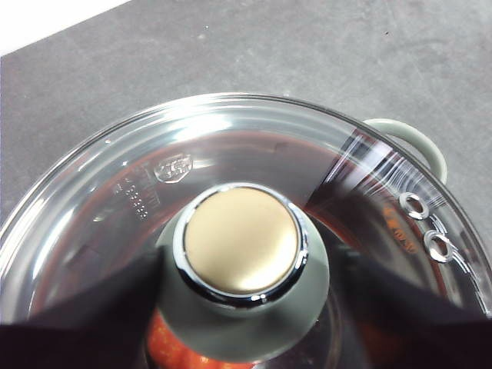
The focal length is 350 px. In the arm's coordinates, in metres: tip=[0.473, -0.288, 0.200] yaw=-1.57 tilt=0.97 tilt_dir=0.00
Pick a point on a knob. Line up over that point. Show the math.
Knob: at (240, 241)
Spot straight below the gripper: (251, 255)
Gap right in the picture ≈ -0.004 m
Gap up in the picture ≈ 0.001 m
Picture right, in the arm's axes = (cos(yaw), sin(yaw)) = (cos(-1.57), sin(-1.57)) = (0.001, -1.000)
Picture up, in the arm's axes = (-sin(yaw), cos(yaw)) = (1.000, 0.001)
Move = gap right · picture right + gap up · picture up = -0.004 · (0.001, -1.000) + 0.001 · (1.000, 0.001) = (0.001, 0.004) m
New position = tip + move = (0.473, -0.288) + (0.001, 0.004) = (0.474, -0.284) m
Distance to move = √(0.001² + 0.004²) = 0.004 m
Already lined up (within 0.02 m)? 0.004 < 0.02, so yes
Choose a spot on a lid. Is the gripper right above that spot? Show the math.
Lid: at (231, 147)
Spot straight below the gripper: (251, 255)
Gap right in the picture ≈ -0.012 m
Gap up in the picture ≈ 0.095 m
Picture right, in the arm's axes = (cos(yaw), sin(yaw)) = (cos(-1.57), sin(-1.57)) = (0.001, -1.000)
Picture up, in the arm's axes = (-sin(yaw), cos(yaw)) = (1.000, 0.001)
Move = gap right · picture right + gap up · picture up = -0.012 · (0.001, -1.000) + 0.095 · (1.000, 0.001) = (0.095, 0.012) m
New position = tip + move = (0.473, -0.288) + (0.095, 0.012) = (0.568, -0.276) m
Distance to move = √(0.095² + 0.012²) = 0.096 m
Lined up (within 0.02 m)? 0.096 ≥ 0.02, so no
